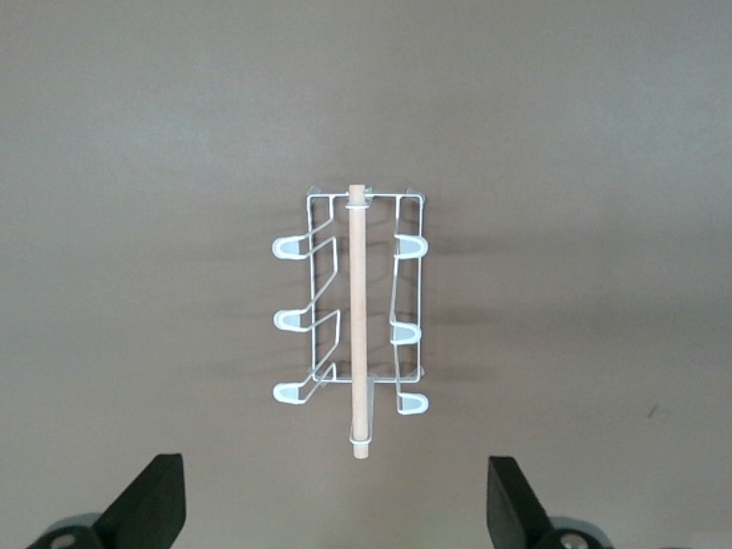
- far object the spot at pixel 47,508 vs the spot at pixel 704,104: the spot at pixel 47,508
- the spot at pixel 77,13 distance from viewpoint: 22.9 in
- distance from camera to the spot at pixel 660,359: 24.6 in
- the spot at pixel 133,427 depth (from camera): 26.5 in
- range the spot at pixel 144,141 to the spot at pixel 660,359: 26.6 in
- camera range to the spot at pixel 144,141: 23.8 in
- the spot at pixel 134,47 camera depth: 23.1 in
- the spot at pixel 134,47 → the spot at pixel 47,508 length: 24.4 in
